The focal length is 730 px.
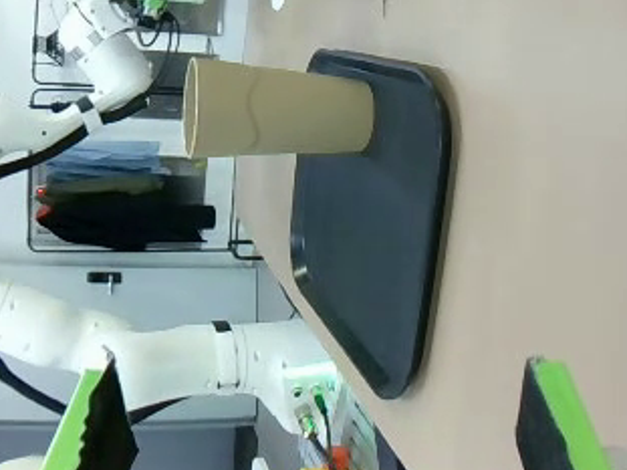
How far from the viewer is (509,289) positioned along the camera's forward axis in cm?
42.7

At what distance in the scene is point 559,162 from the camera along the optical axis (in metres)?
0.380

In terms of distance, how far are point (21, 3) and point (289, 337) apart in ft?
11.500

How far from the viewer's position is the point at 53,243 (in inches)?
171.52

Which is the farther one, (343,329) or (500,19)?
(343,329)

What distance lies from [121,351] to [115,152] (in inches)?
134.85

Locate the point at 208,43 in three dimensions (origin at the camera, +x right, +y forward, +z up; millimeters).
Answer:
(-637, 4296, 1156)

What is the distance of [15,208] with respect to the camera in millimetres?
4217

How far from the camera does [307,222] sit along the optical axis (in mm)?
801

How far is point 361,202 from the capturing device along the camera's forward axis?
0.652m

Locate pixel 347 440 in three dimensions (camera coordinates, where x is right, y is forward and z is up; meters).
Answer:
(0.052, 1.086, -0.314)

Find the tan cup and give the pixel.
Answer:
[273, 107]

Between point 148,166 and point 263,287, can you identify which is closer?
point 148,166

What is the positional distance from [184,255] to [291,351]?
3.593 meters

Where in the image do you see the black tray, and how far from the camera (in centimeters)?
(371, 218), 62.4 centimeters

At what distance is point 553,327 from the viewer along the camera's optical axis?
385 millimetres

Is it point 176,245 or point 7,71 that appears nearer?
point 7,71

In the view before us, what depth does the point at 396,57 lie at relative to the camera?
58.5 centimetres

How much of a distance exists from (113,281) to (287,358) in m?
3.630
